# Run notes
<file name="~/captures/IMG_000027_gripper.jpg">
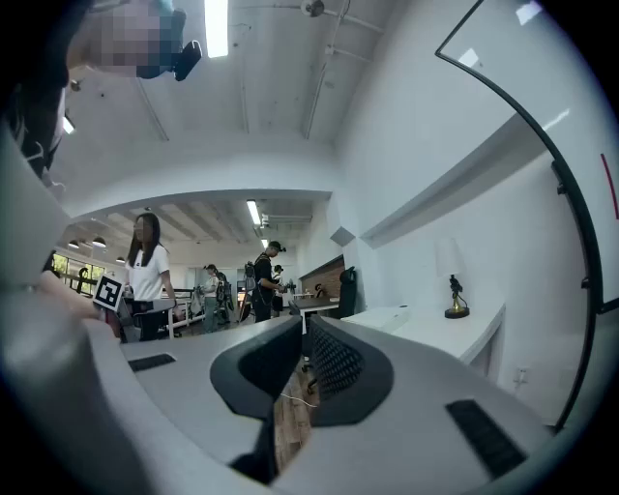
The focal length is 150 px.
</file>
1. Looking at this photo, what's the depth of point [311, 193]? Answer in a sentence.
It's roughly 186 cm from the lens.
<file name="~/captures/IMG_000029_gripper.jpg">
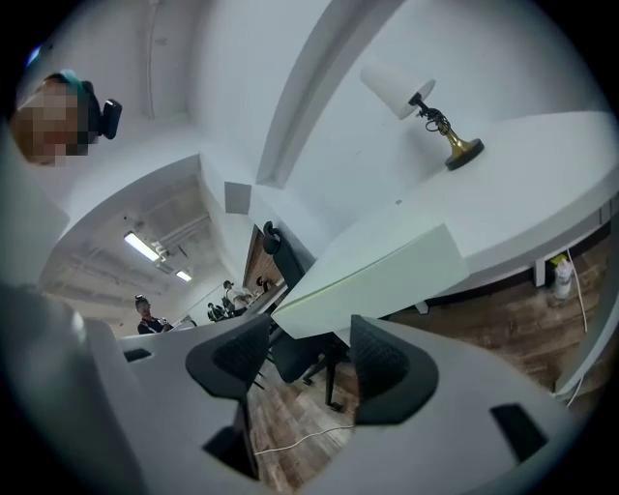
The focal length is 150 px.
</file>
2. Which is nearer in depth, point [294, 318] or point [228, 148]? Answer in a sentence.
Point [294, 318] is closer.
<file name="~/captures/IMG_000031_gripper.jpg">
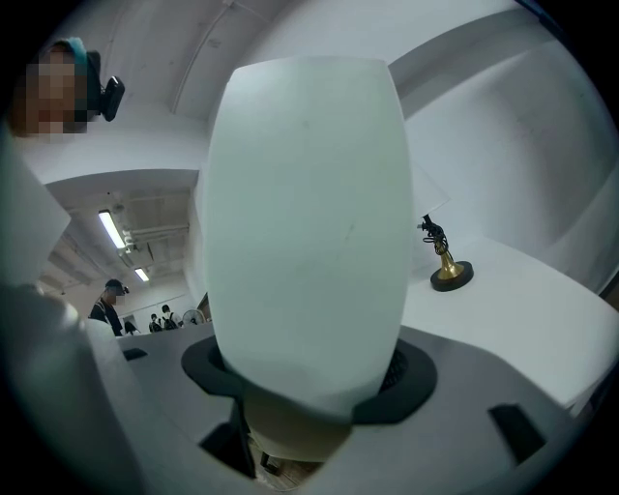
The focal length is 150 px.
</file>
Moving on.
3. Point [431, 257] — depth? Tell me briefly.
Roughly 49 cm.
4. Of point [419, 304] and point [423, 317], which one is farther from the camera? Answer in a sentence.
It's point [419, 304].
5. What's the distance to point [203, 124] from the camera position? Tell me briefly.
125 cm.
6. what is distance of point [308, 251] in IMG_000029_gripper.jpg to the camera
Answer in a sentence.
Its depth is about 103 cm.
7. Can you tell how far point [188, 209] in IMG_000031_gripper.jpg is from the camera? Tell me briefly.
Looks like 246 cm.
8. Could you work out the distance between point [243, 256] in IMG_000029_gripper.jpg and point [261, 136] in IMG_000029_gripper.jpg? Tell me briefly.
Estimated: 232 cm.
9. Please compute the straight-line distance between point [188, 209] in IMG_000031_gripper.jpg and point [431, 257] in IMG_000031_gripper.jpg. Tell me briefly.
approx 365 cm
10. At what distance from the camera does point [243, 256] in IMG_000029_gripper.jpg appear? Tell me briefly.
Around 264 cm.
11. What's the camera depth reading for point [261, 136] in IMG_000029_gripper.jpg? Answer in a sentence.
I'd say 73 cm.
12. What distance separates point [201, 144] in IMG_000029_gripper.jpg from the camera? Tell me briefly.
Roughly 99 cm from the viewpoint.
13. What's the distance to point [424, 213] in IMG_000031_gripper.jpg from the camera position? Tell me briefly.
Close to 31 cm.
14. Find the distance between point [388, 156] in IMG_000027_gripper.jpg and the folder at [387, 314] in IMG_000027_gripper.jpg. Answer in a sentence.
They're about 116 cm apart.
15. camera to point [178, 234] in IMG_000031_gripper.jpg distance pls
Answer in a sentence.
Its depth is about 268 cm.
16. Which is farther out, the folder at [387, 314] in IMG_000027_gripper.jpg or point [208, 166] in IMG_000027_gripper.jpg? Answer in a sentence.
Point [208, 166] in IMG_000027_gripper.jpg, it's more distant.
